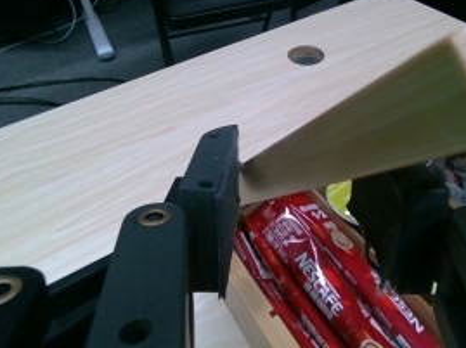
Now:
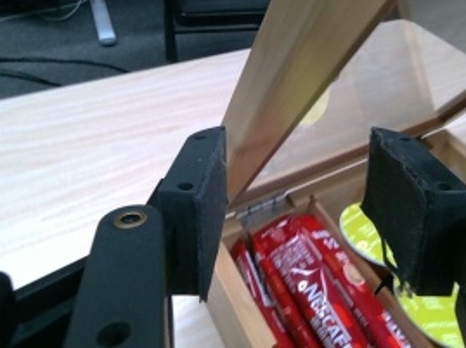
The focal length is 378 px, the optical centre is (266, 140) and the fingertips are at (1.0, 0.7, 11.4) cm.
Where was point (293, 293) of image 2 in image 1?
[286, 263]
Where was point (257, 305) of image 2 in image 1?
[255, 279]
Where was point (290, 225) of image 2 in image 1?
[280, 203]
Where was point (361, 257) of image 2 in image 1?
[348, 223]
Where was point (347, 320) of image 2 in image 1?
[336, 281]
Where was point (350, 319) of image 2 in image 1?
[340, 280]
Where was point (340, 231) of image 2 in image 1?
[327, 202]
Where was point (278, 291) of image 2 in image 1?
[272, 264]
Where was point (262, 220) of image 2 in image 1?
[255, 203]
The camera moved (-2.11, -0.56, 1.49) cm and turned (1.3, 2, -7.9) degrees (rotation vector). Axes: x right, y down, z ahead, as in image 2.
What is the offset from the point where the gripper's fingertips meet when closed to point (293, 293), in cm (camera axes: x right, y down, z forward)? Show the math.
Match in image 1: (286, 263)
Lens distortion: small
Without the rotation = (286, 263) rotated by (-1.3, -2, 7.9) degrees = (255, 273)
Shift in x = 255 - 293 = -38 px
Pixels from centre = 255 - 266 = -11 px
Depth = (focal length · move right - pixels from centre · move ahead) / shift = (378 · (-2.11) - (-11) · 1.49) / (-38) = (-797.58 - (-16.39)) / (-38) = -781.19 / (-38) = 20.6 cm
Right of the camera = (x - centre x) · depth / focal length = (293 - 266) · 20.6 / 378 = 1.5 cm
Down from the camera = (y - centre y) · depth / focal length = (293 - 140) · 20.6 / 378 = 8.3 cm
Offset = (right, down, depth) - fingertips = (1.5, 8.3, 20.6) - (1.0, 0.7, 11.4) = (0.5, 7.6, 9.2) cm
Between the fingers? no
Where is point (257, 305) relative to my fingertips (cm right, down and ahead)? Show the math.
Match in image 1: (255, 279)
Lens distortion: small
Without the rotation = (255, 279) rotated by (-1.3, -2, 7.9) degrees = (222, 285)
Shift in x = 222 - 257 = -35 px
Pixels from centre = 222 - 266 = -44 px
Depth = (focal length · move right - pixels from centre · move ahead) / shift = (378 · (-2.11) - (-44) · 1.49) / (-35) = (-797.58 - (-65.56)) / (-35) = -732.02 / (-35) = 20.9 cm
Right of the camera = (x - centre x) · depth / focal length = (257 - 266) · 20.9 / 378 = -0.5 cm
Down from the camera = (y - centre y) · depth / focal length = (305 - 140) · 20.9 / 378 = 9.1 cm
Offset = (right, down, depth) - fingertips = (-0.5, 9.1, 20.9) - (1.0, 0.7, 11.4) = (-1.5, 8.4, 9.5) cm
Between the fingers? no
